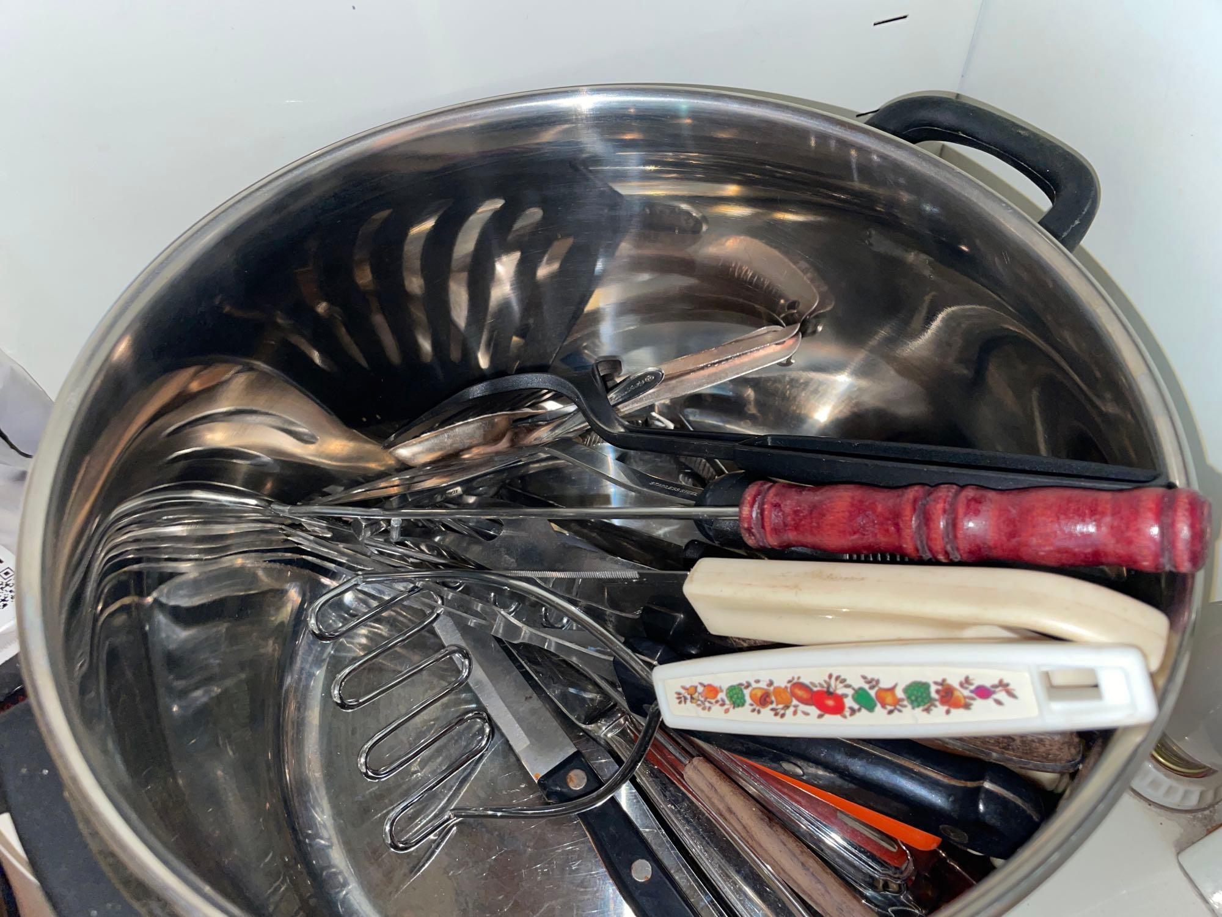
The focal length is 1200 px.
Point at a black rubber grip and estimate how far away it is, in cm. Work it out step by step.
Location: (1008, 149)
Edges: (896, 100), (1096, 205)
Apparent size = sqrt((1096 - 896)^2 + (205 - 100)^2) = 226 px
Actual size ≈ 7.4 cm
Distance from the camera = focal length * actual size / apparent size = 1200 * 7.4 / 226 = 39.3 cm
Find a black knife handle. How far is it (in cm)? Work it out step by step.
Location: (908, 786)
Edges: (695, 732), (1040, 820)
Apparent size = sqrt((1040 - 695)^2 + (820 - 732)^2) = 356 px
Actual size ≈ 10.2 cm
Distance from the camera = focal length * actual size / apparent size = 1200 * 10.2 / 356 = 34.4 cm
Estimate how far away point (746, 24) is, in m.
0.454
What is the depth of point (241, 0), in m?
0.396
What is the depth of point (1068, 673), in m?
0.291
